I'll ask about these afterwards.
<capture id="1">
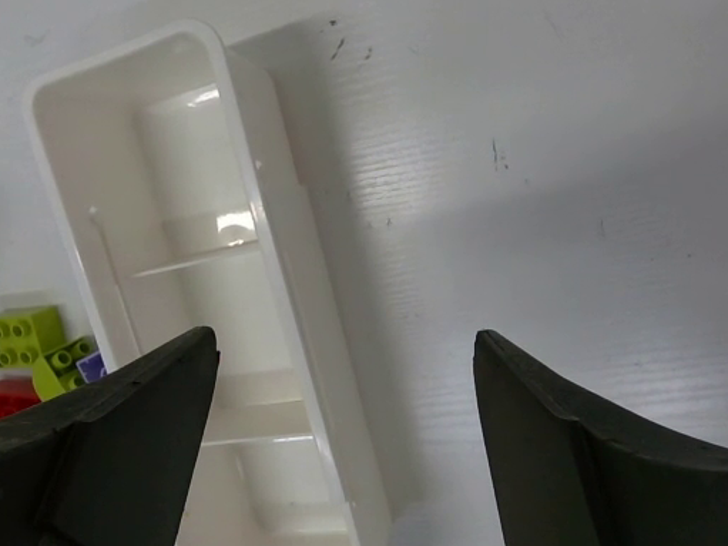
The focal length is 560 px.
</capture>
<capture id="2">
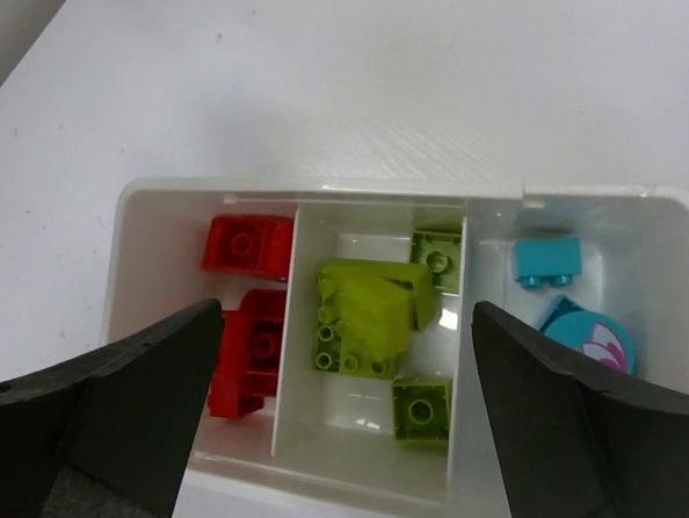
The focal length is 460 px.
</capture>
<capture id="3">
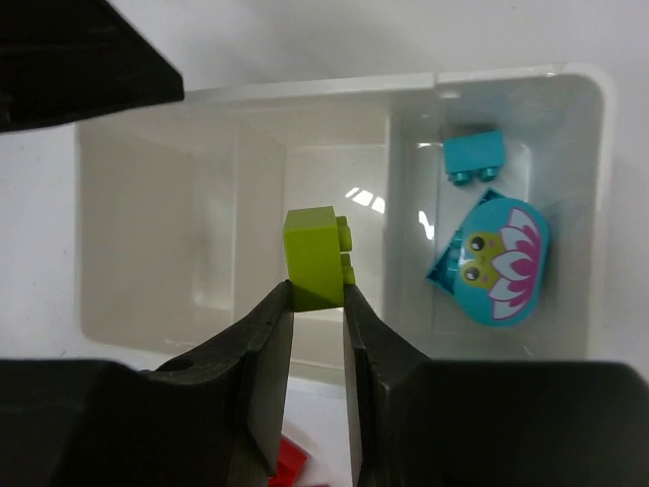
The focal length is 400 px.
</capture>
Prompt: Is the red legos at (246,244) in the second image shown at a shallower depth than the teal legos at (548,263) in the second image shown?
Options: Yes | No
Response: No

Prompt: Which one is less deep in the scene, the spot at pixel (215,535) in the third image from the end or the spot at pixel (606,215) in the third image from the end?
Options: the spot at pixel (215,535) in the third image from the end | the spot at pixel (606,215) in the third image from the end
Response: the spot at pixel (606,215) in the third image from the end

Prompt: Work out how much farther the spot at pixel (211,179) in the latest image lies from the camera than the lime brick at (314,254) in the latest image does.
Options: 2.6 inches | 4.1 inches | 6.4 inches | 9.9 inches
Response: 6.4 inches

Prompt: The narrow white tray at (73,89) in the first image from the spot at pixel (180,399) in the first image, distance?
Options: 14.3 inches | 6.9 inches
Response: 6.9 inches

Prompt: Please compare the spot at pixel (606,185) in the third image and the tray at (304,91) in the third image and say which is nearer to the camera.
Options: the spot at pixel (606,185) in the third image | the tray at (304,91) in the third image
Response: the spot at pixel (606,185) in the third image

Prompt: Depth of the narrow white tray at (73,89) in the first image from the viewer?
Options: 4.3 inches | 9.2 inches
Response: 9.2 inches

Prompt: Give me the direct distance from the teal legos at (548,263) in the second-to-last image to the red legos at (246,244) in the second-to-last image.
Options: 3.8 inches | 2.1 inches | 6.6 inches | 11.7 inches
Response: 6.6 inches

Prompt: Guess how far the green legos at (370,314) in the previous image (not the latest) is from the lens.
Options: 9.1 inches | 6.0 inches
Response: 9.1 inches

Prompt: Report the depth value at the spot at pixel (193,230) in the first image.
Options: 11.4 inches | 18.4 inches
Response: 11.4 inches

